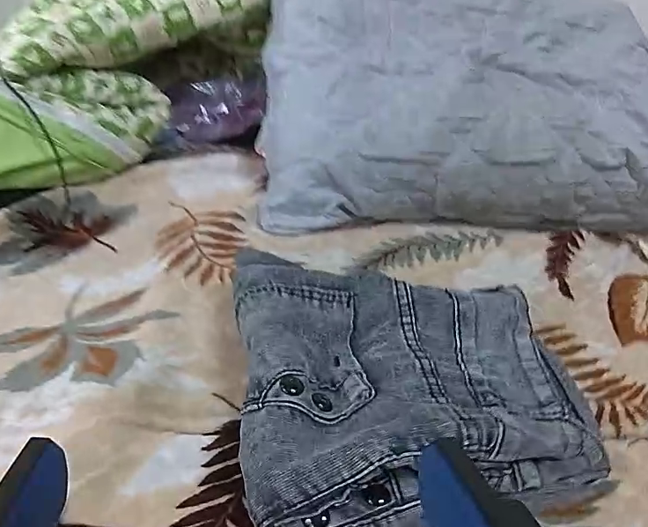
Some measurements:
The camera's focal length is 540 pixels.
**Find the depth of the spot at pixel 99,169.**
0.595 meters.

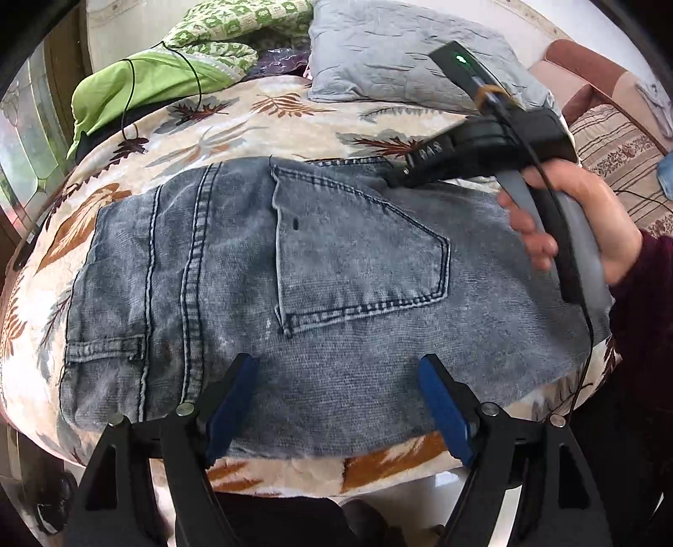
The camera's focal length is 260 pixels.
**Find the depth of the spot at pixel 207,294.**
0.120 meters.

